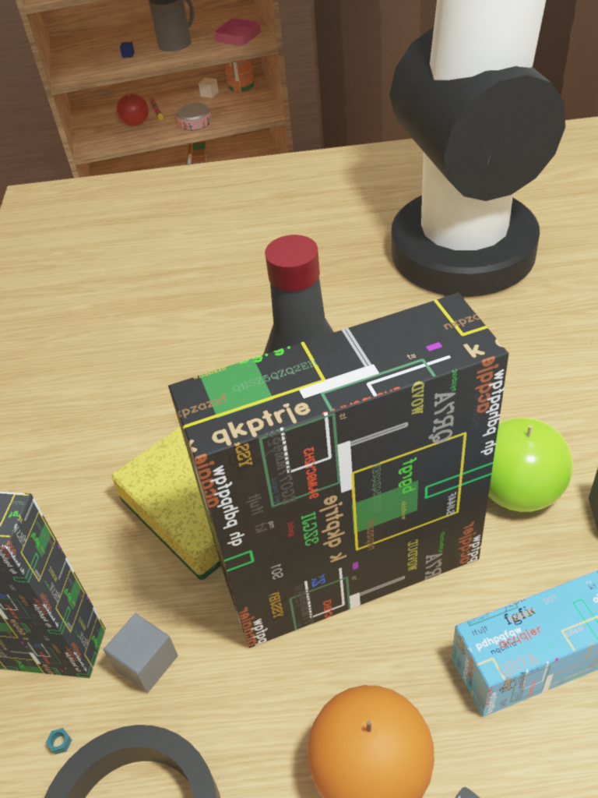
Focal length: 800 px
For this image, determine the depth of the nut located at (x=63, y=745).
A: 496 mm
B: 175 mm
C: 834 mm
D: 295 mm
A: 496 mm
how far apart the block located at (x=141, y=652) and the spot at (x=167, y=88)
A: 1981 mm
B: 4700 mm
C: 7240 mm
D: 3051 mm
A: 1981 mm
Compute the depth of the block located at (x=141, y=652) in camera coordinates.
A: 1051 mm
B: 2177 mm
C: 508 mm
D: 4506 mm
C: 508 mm
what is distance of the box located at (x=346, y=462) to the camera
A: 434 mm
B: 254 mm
A: 434 mm
